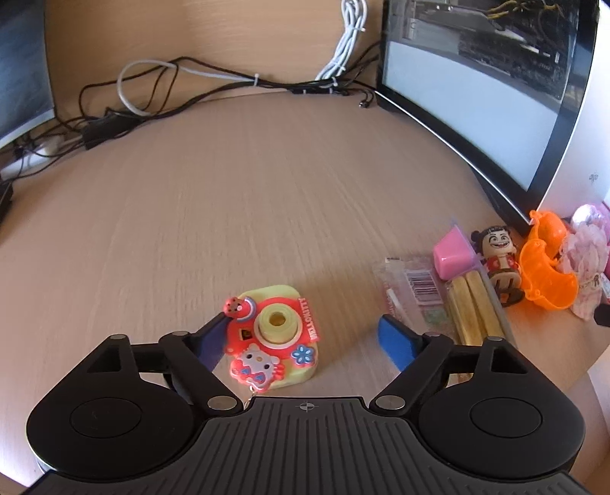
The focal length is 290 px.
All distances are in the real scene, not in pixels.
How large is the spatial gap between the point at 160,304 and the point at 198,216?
0.088m

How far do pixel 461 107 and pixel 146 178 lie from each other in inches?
13.77

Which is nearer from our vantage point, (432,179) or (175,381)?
(175,381)

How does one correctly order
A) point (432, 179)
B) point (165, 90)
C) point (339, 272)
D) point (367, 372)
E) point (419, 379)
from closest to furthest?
point (419, 379)
point (367, 372)
point (339, 272)
point (432, 179)
point (165, 90)

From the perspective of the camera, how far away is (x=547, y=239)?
0.567 feet

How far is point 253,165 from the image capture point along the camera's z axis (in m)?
0.282

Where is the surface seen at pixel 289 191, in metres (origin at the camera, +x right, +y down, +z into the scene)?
(-0.020, -0.053, 0.254)

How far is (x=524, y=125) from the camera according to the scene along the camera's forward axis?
6.71 inches

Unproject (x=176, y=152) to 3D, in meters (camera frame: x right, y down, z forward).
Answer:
(-0.164, -0.119, 0.306)

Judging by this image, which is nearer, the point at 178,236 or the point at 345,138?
the point at 178,236

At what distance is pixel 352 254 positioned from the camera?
20.3 centimetres

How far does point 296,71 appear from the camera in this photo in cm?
43.1

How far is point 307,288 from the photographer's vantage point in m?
0.177

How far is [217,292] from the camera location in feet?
0.578

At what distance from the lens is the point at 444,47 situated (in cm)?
24.0

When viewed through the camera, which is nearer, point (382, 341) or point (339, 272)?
point (382, 341)

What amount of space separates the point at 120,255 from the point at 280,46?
0.412m

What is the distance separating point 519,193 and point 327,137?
0.227 metres

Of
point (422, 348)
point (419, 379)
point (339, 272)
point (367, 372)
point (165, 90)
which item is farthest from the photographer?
point (165, 90)

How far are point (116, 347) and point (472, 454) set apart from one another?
0.346 ft

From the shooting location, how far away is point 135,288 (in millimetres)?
172

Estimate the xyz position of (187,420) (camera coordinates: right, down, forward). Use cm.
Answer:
(-2.8, 3.8, 5.1)

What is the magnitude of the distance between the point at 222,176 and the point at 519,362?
0.907ft
